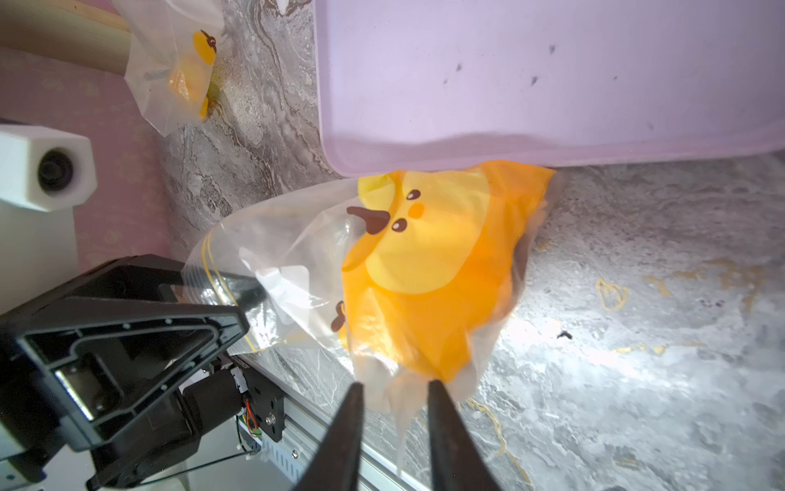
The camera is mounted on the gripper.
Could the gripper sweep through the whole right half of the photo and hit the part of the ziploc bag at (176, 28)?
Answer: No.
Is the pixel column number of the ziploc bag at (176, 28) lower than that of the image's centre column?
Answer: Yes.
